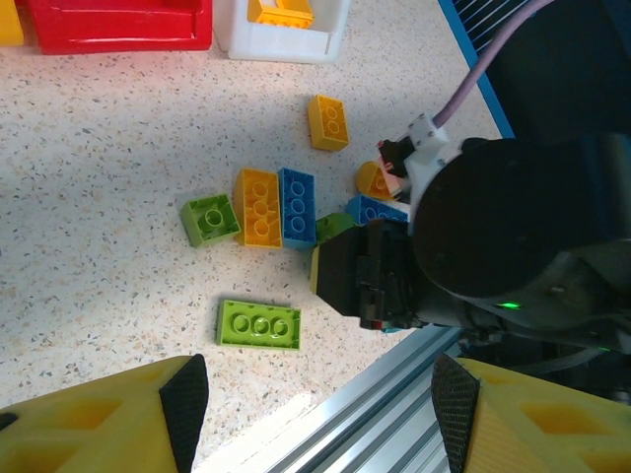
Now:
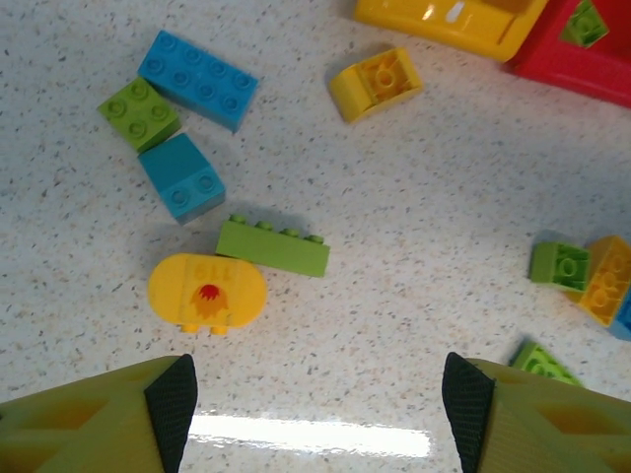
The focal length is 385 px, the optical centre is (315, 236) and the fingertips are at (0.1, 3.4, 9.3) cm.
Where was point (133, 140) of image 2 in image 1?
out of view
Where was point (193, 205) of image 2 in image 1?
out of view
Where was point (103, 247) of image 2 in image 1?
out of view
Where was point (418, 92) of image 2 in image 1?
out of view
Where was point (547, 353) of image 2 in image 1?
[241, 301]
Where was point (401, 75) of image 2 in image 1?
out of view
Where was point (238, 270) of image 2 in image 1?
out of view
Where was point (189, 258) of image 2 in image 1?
out of view
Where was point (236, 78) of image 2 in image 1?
out of view
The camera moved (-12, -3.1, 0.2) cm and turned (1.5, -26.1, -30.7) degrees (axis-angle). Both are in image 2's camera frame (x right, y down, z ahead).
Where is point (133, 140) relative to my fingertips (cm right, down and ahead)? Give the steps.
Same point in image 1: out of view, so can't triangulate
Depth by eye ≈ 21.7 cm
Right of the camera = (x - centre x) · depth / focal length = (133 - 315) · 21.7 / 385 = -10.3 cm
Down from the camera = (y - centre y) · depth / focal length = (140 - 236) · 21.7 / 385 = -5.4 cm
From the fingertips = (right, down, depth) - fingertips = (-10.3, -5.4, 21.7) - (0.1, 3.4, 9.3) = (-10.4, -8.8, 12.4) cm
Would closing now pinch that exact spot? no
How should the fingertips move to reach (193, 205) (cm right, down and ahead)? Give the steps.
Same point in image 1: out of view, so can't triangulate
Depth by eye ≈ 20.4 cm
Right of the camera = (x - centre x) · depth / focal length = (193 - 315) · 20.4 / 385 = -6.5 cm
Down from the camera = (y - centre y) · depth / focal length = (205 - 236) · 20.4 / 385 = -1.6 cm
From the fingertips = (right, down, depth) - fingertips = (-6.5, -1.6, 20.4) - (0.1, 3.4, 9.3) = (-6.6, -5.0, 11.1) cm
Would closing now pinch that exact spot? no
